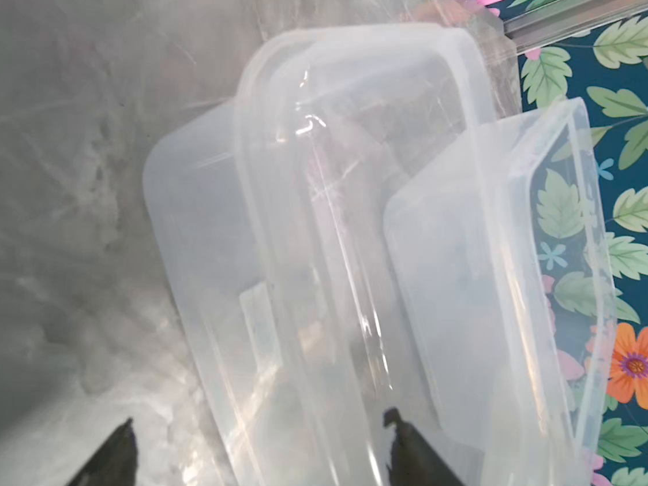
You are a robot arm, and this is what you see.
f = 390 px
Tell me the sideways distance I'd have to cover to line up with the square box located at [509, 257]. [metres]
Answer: 0.101 metres to the right.
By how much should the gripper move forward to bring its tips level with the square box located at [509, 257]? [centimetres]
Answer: 7.8 centimetres.
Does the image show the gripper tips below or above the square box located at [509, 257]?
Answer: Below.
